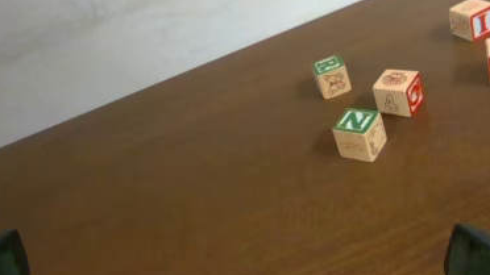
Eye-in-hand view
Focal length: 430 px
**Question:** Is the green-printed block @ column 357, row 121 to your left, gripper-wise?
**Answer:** No.

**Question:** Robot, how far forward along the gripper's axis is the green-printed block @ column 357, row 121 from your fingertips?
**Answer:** 9.0 inches from the fingertips.

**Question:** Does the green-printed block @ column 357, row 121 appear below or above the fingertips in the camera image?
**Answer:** In the camera image, the green-printed block @ column 357, row 121 is above the fingertips.

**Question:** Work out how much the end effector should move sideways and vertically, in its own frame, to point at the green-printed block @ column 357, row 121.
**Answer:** The gripper should go 3.7 inches right and 3.8 inches down.

